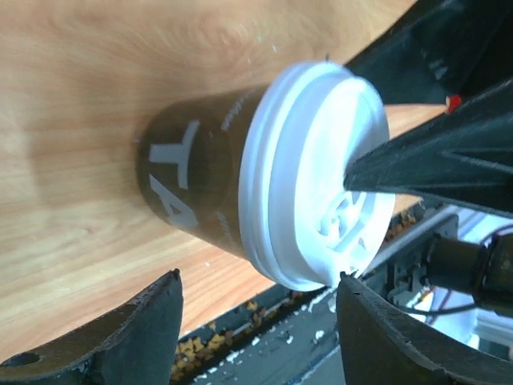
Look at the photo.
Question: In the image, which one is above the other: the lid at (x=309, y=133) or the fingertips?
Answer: the lid at (x=309, y=133)

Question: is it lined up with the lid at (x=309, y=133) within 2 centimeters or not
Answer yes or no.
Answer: no

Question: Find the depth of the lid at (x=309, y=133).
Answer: 13.0 centimeters

